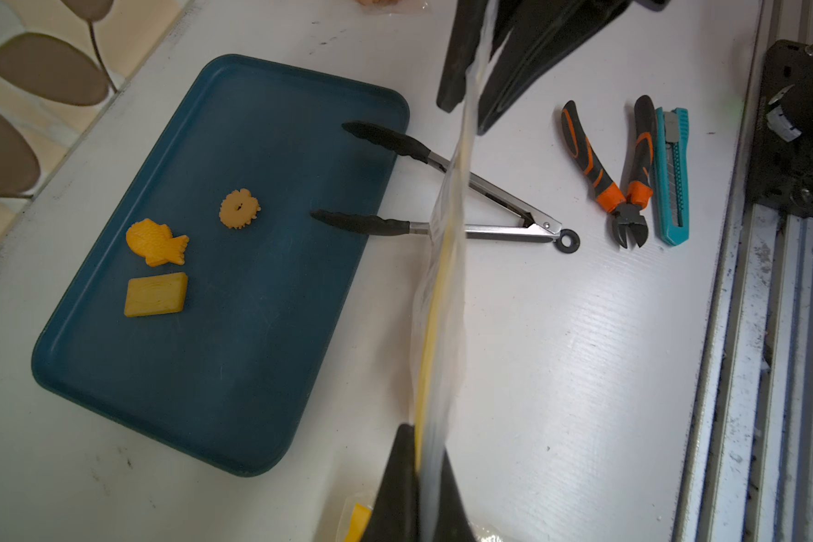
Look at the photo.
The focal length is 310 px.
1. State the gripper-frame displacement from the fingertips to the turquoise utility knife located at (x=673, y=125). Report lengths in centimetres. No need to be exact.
26 to the right, 7 up, 28 forward
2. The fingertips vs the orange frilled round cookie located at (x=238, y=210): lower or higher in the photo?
lower
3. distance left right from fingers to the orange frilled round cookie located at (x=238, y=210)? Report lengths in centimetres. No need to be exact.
19 to the left
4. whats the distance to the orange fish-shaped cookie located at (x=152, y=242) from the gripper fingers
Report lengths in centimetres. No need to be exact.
35
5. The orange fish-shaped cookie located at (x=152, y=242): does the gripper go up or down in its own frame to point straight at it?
down
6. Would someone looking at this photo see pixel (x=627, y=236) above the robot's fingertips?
yes
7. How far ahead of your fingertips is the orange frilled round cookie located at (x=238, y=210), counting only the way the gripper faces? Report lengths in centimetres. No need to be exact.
25
